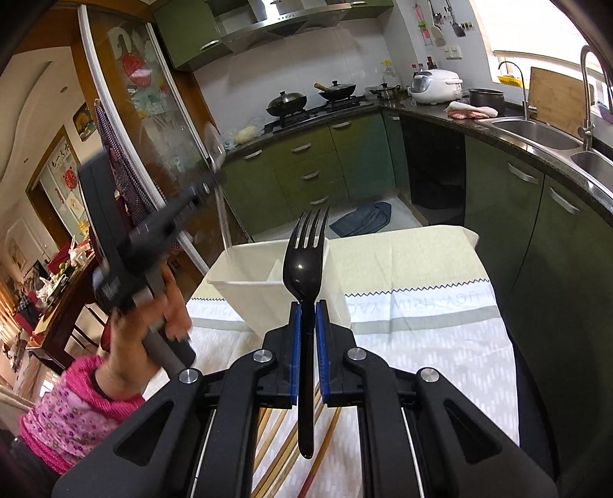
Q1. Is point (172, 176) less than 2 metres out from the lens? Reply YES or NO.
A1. YES

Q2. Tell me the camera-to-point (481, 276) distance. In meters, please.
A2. roughly 0.30 metres

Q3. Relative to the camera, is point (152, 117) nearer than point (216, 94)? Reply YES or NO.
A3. YES

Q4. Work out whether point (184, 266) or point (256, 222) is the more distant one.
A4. point (256, 222)

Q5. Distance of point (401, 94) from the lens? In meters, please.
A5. roughly 1.48 metres

